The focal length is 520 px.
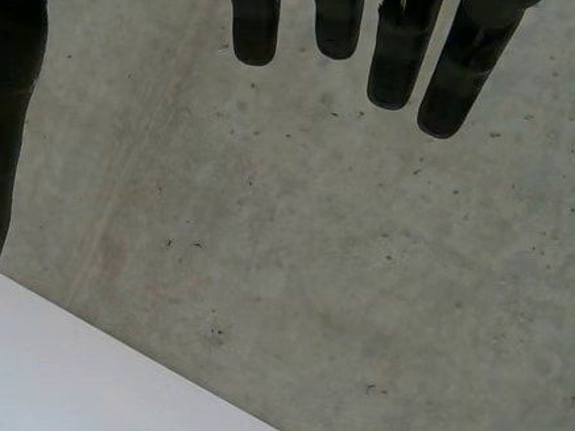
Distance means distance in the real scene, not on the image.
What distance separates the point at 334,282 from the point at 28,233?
0.425 meters

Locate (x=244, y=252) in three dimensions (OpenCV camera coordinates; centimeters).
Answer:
(-5.5, 4.7, 66.3)

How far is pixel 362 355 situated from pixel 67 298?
40.2cm

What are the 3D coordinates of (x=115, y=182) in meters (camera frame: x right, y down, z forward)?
(-0.230, -0.044, 0.680)

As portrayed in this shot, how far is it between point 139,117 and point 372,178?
310 mm

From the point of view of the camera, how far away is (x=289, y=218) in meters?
0.656

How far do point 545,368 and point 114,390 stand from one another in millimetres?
502

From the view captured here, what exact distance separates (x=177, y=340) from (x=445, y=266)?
1.148 feet

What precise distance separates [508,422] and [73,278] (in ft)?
1.911

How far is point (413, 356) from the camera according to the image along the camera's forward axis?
0.642 meters

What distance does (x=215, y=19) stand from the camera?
0.664 metres

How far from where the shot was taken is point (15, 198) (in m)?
0.696

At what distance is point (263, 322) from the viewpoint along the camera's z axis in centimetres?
66.2

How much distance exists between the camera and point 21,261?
69.6 cm

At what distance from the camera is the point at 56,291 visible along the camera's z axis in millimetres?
690

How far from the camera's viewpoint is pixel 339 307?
2.135ft

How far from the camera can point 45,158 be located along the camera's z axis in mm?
690

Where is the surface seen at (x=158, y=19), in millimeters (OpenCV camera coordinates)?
(-166, -254, 671)
